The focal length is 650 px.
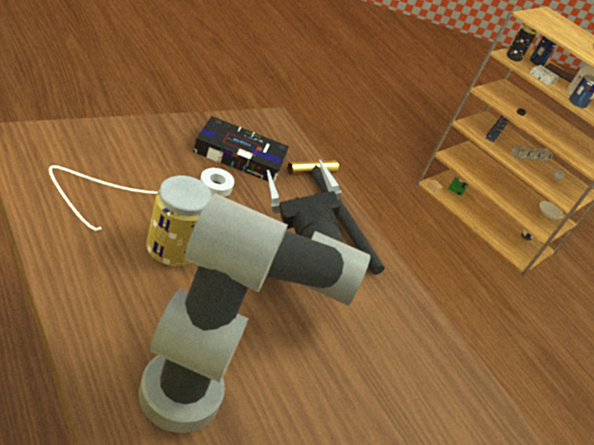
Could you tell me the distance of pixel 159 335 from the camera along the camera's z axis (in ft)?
2.51

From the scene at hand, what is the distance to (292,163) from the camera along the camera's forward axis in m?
1.32

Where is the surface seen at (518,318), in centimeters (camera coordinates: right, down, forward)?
(88.2, 38.1, 259.5)

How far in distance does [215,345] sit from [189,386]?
97 millimetres

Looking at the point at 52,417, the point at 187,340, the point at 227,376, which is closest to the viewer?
the point at 187,340

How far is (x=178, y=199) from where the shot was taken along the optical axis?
0.99 meters

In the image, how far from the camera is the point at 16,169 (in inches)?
43.89

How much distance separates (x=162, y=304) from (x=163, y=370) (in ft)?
0.56

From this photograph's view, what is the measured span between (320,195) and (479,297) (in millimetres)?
1708

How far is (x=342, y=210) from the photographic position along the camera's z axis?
126.5 cm

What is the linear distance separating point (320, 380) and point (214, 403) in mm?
190

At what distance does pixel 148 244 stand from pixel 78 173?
0.696ft

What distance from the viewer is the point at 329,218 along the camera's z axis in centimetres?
103.7

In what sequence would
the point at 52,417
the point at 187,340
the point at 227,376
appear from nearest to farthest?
the point at 187,340
the point at 227,376
the point at 52,417

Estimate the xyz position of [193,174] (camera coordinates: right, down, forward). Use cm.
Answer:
(-20.1, -9.3, 124.8)

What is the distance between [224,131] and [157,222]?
366 mm

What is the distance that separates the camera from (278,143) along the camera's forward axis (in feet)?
4.40

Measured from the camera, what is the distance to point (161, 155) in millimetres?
1261

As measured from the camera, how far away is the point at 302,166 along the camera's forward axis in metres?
1.33

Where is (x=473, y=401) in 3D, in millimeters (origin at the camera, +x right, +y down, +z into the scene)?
(283, 287, 1047)

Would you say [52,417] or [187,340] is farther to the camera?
[52,417]

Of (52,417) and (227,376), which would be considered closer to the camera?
(227,376)
